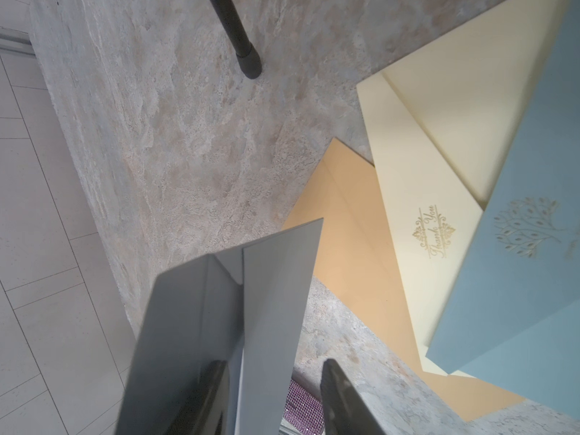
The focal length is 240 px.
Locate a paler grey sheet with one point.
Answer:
[274, 301]

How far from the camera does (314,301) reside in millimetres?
262

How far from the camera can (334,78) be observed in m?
0.199

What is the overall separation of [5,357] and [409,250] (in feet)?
2.397

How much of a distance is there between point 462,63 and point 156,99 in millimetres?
326

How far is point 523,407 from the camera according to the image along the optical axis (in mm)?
185

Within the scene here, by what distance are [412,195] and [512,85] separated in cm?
7.4

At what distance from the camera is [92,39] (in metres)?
0.356

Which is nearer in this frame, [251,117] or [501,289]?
[501,289]

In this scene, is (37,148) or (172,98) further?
(37,148)

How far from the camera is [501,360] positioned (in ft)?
0.603

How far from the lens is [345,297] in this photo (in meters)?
0.239

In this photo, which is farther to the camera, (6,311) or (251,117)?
(6,311)

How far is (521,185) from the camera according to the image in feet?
0.518

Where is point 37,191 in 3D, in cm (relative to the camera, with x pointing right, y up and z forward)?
(-54.5, 5.3, 48.8)

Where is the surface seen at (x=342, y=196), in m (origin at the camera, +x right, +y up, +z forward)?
(0.044, 0.016, 0.217)

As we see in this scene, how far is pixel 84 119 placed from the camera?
1.412ft

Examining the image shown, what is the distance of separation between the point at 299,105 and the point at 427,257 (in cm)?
15.5
